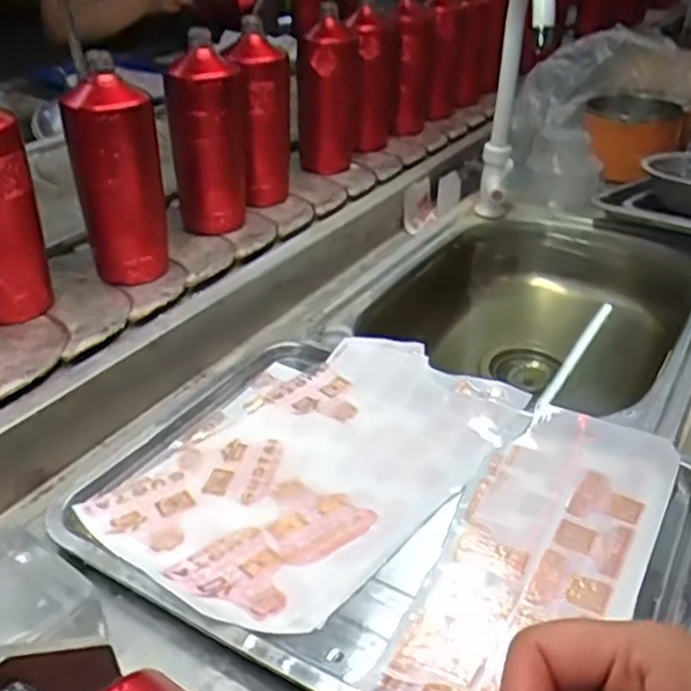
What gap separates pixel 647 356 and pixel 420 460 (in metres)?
0.432

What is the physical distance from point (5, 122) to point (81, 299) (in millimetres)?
179

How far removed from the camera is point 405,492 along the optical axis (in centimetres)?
51.2

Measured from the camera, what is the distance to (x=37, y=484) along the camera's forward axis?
0.561 meters

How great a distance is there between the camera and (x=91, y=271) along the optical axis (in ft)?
2.495

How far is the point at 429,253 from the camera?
0.873m

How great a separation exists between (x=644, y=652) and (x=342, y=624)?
0.208 metres

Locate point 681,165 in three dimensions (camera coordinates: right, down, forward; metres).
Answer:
(0.446, -0.239, 0.960)

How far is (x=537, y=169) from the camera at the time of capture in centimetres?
95.0

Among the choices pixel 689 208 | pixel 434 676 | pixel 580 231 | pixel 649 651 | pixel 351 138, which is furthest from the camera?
pixel 351 138

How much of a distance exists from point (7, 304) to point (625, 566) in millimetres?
553

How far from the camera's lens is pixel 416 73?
115.2cm

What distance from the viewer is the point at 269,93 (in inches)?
32.97

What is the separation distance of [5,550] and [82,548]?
4.6cm

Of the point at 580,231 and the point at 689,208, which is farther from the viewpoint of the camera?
the point at 580,231

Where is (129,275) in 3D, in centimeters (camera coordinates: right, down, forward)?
(-21.7, -7.1, 72.7)

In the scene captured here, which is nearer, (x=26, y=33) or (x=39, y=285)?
(x=39, y=285)

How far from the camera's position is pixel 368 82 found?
3.390 ft

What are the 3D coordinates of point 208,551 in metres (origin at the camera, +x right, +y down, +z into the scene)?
(-0.088, 0.132, 0.462)

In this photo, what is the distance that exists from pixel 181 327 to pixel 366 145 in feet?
1.803

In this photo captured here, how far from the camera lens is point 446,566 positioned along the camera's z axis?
1.470 ft

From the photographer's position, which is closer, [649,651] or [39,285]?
[649,651]

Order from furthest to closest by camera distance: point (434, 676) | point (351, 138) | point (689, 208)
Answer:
point (351, 138) → point (689, 208) → point (434, 676)
